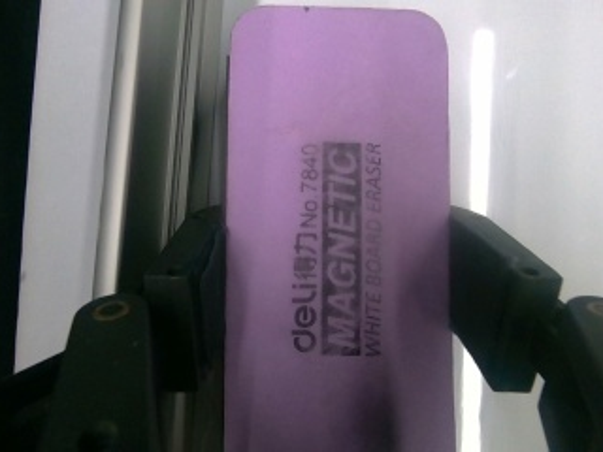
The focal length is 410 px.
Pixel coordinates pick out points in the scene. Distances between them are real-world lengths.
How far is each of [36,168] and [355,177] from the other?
0.099m

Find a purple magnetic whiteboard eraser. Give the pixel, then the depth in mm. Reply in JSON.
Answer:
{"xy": [336, 217], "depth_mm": 85}

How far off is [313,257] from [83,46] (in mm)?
101

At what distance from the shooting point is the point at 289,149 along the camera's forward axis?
86 mm

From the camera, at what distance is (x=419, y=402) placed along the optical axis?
3.28 inches

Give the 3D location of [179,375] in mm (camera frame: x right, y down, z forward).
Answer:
(-22, 27, 74)

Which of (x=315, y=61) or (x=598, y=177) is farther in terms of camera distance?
(x=598, y=177)

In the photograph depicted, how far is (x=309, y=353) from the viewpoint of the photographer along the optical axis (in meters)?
0.084

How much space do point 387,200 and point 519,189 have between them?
0.062 m

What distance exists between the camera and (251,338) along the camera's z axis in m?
0.084

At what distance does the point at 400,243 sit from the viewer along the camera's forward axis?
8.5 centimetres

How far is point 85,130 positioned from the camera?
0.123 m

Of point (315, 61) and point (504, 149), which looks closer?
point (315, 61)

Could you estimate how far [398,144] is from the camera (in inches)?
3.40

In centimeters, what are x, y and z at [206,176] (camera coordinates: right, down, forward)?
(-2.7, -1.4, 11.5)

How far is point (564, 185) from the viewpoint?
12.5 centimetres

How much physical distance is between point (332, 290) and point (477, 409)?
0.068m
